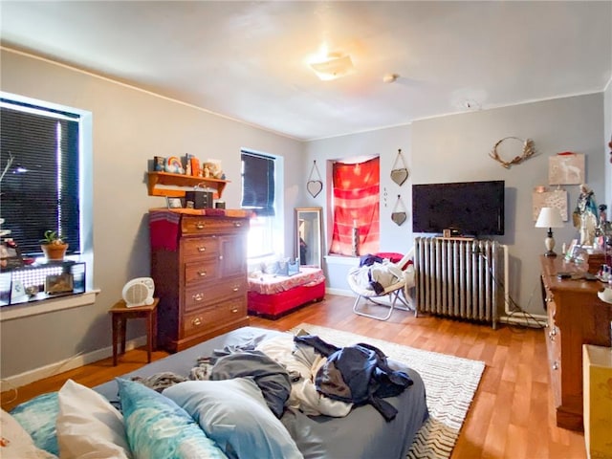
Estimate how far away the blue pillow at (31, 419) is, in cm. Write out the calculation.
Edges: (55, 391), (55, 455)
Physical size ≈ 22.0 cm
Apparent size = 455 − 391 = 64 px
Focal length ≈ 340 px
Distance = focal length × physical size / apparent size = 340 × 22.0 / 64 = 116.9 cm
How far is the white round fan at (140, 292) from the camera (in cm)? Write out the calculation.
Edges: (121, 292), (154, 292)
Physical size ≈ 28.1 cm
Apparent size = 154 − 121 = 33 px
Distance = focal length × physical size / apparent size = 340 × 28.1 / 33 = 289.5 cm
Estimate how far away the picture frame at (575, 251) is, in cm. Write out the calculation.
Edges: (575, 239), (575, 262)
Physical size ≈ 19.1 cm
Apparent size = 262 − 239 = 23 px
Distance = focal length × physical size / apparent size = 340 × 19.1 / 23 = 282.3 cm
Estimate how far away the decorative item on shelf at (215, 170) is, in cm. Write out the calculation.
Edges: (203, 169), (223, 170)
Physical size ≈ 22.5 cm
Apparent size = √((223 − 203)² + (170 − 169)²) = 20 px
Distance = focal length × physical size / apparent size = 340 × 22.5 / 20 = 382.5 cm
